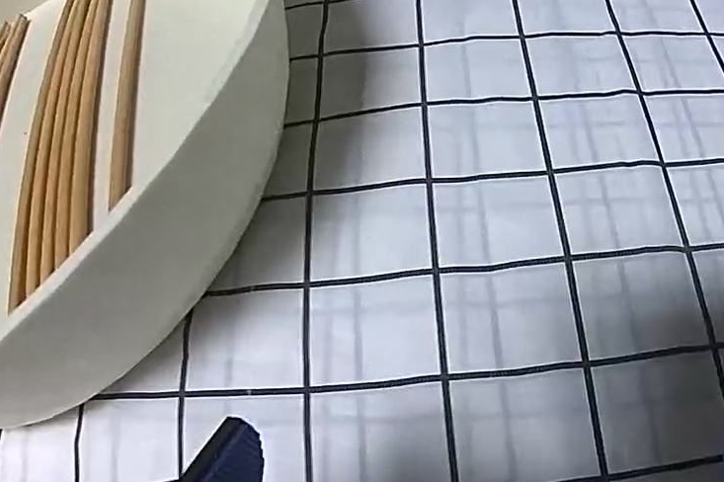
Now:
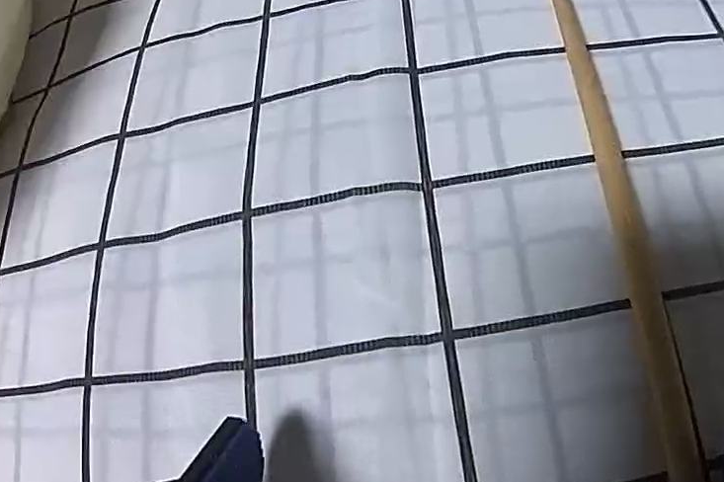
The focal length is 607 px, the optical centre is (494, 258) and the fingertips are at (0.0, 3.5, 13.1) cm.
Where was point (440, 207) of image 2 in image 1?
[697, 265]
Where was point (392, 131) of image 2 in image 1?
[660, 209]
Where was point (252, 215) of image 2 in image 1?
[572, 260]
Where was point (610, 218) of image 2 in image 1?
out of view
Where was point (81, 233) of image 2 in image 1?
[406, 258]
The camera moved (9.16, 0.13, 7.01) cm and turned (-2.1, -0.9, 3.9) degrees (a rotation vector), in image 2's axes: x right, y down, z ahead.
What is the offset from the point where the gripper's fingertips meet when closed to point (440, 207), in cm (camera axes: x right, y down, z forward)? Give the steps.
In image 1: (697, 265)
Lens distortion: small
Without the rotation = (697, 265) rotated by (2.1, 0.9, -3.9) degrees = (707, 229)
Parallax in x = 707 - 440 = 267 px
Pixels from centre = 707 - 494 = 213 px
Depth = (focal length × move right - pixels from centre × move ahead) / parallax = (607 × 9.16 - 213 × 7.01) / 267 = (5560.12 - 1493.13) / 267 = 4066.99 / 267 = 15.2 cm
Right of the camera = (x - centre x) × depth / focal length = (440 - 494) × 15.2 / 607 = -1.4 cm
Down from the camera = (y - centre y) × depth / focal length = (207 - 258) × 15.2 / 607 = -1.3 cm
Offset = (right, down, depth) - fingertips = (-1.4, -1.3, 15.2) - (0.0, 3.5, 13.1) = (-1.4, -4.8, 2.1) cm
If I closed now, would that point be between the fingertips? no
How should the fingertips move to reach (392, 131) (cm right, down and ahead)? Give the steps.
In image 1: (660, 209)
Lens distortion: small
Without the rotation = (660, 209) rotated by (2.1, 0.9, -3.9) degrees = (666, 175)
Parallax in x = 666 - 392 = 274 px
Pixels from centre = 666 - 494 = 172 px
Depth = (focal length × move right - pixels from centre × move ahead) / parallax = (607 × 9.16 - 172 × 7.01) / 274 = (5560.12 - 1205.72) / 274 = 4354.4 / 274 = 15.9 cm
Right of the camera = (x - centre x) × depth / focal length = (392 - 494) × 15.9 / 607 = -2.7 cm
Down from the camera = (y - centre y) × depth / focal length = (131 - 258) × 15.9 / 607 = -3.3 cm
Offset = (right, down, depth) - fingertips = (-2.7, -3.3, 15.9) - (0.0, 3.5, 13.1) = (-2.7, -6.8, 2.8) cm
If I closed now, would that point be between the fingertips? no
